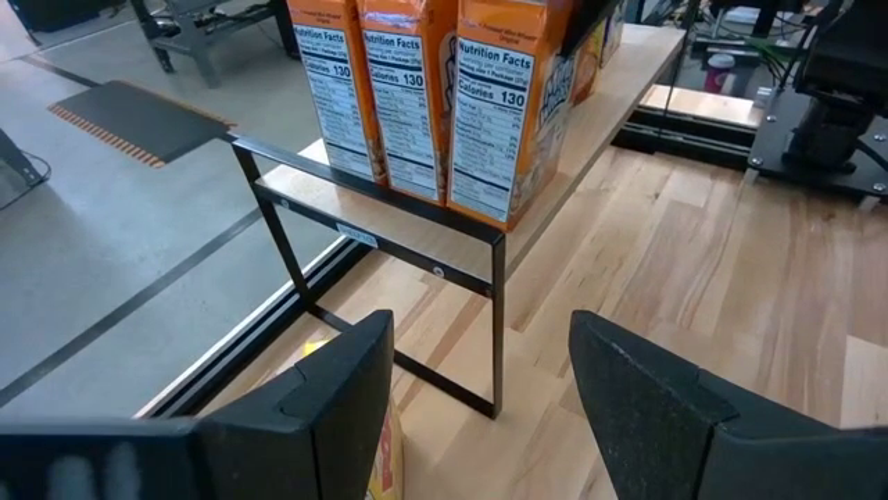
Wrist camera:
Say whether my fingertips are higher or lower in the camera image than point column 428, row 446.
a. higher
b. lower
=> a
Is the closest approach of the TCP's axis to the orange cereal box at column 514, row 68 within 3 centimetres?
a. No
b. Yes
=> a
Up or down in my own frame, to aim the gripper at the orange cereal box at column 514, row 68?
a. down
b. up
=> b
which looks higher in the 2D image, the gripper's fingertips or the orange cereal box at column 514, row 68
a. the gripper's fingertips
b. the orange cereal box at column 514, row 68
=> b
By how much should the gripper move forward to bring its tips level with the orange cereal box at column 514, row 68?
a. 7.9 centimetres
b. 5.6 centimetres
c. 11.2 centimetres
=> c
